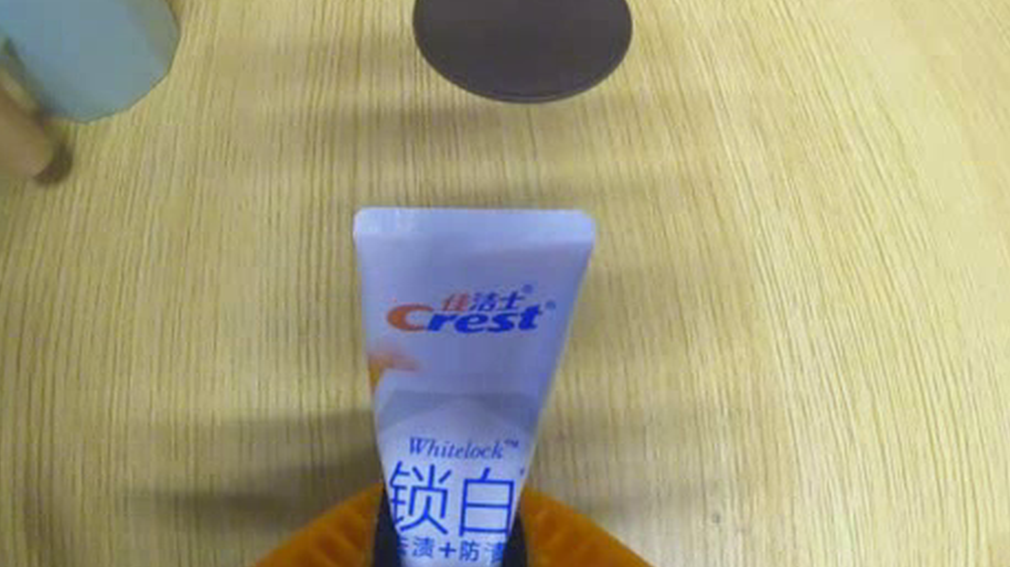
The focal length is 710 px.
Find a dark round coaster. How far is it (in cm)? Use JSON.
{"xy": [514, 5], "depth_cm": 30.2}
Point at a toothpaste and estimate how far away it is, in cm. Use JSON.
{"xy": [466, 270], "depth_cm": 10.1}
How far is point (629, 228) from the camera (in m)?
0.249
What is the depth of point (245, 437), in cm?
21.5
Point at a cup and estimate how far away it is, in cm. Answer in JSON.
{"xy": [65, 20], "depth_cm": 22.5}
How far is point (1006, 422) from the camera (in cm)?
19.5
